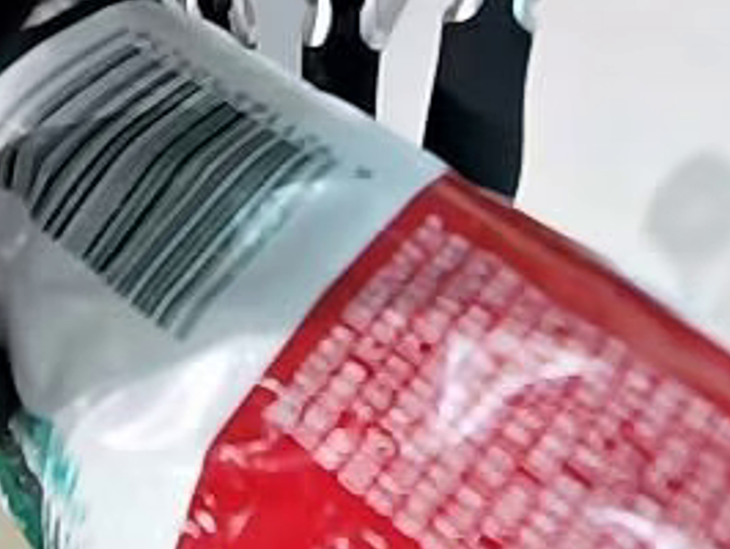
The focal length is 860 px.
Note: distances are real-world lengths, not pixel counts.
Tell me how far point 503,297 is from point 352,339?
0.046 ft

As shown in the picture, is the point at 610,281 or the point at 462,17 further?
the point at 462,17

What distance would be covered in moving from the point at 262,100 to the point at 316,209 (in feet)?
0.05

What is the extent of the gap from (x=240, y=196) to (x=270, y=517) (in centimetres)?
3.0

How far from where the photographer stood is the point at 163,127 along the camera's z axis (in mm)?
87

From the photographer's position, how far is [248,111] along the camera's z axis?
0.293 feet

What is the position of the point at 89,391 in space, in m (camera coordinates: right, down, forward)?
(-0.028, 0.012, 0.087)

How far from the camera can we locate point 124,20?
0.09 meters

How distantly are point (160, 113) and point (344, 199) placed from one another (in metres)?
0.02

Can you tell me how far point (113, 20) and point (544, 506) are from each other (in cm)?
6.4

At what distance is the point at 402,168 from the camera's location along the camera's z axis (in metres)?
0.09

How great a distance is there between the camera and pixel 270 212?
0.280 ft

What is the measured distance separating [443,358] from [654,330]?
18 millimetres

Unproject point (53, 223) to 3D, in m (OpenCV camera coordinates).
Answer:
(-0.032, -0.005, 0.087)

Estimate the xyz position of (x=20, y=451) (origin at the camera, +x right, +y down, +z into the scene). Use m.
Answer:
(-0.037, 0.019, 0.091)

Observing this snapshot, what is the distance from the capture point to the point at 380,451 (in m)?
0.08

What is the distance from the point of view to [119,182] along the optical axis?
86 mm

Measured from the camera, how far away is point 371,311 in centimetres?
8.1

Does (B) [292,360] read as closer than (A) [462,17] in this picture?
Yes

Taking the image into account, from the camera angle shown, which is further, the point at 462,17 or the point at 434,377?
the point at 462,17

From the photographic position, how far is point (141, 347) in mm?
85
